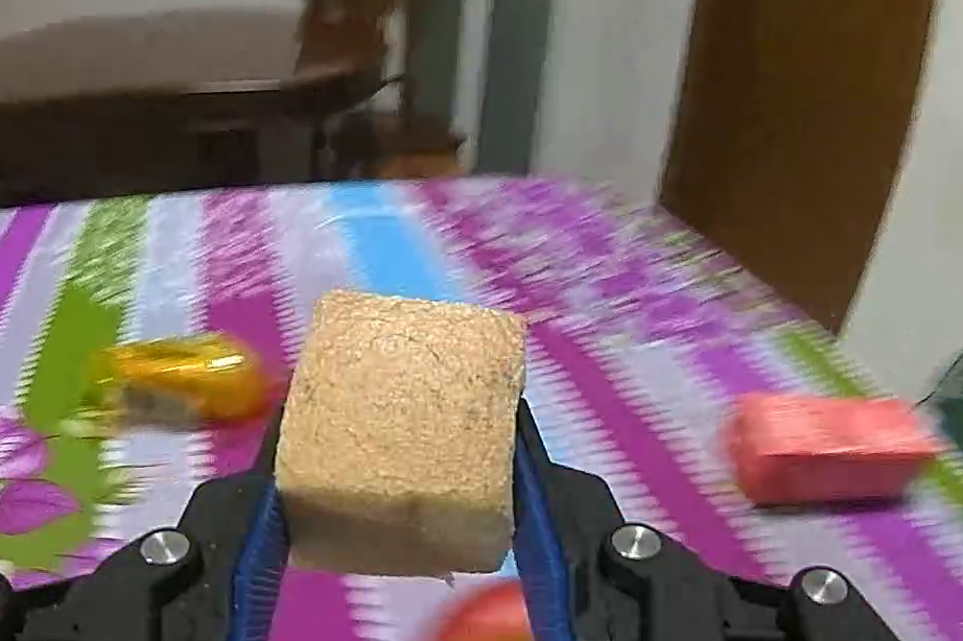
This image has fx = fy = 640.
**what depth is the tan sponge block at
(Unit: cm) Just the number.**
10.0

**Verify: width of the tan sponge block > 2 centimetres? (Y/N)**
Y

